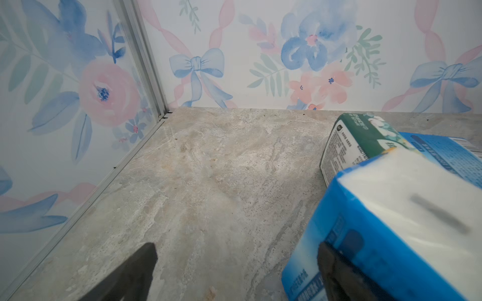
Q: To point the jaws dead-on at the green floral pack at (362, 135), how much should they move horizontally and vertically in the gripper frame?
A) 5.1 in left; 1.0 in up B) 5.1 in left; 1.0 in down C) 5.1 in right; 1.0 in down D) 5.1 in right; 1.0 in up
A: D
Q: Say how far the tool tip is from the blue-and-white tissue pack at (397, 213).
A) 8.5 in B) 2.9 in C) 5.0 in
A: B
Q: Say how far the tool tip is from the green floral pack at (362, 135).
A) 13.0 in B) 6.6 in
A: B
